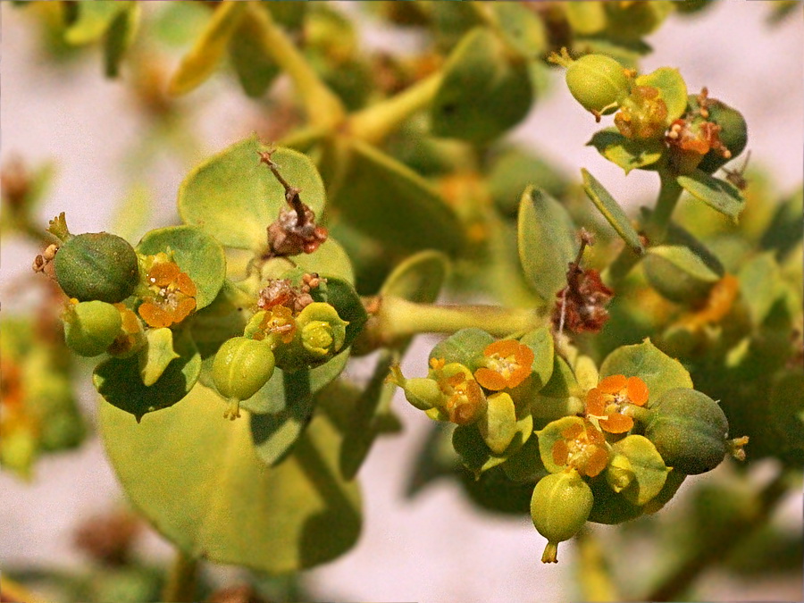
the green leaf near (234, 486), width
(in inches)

0.5 inches

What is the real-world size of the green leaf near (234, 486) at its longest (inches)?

0.7 inches

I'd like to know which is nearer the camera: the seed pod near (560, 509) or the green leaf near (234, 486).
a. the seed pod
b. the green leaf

a

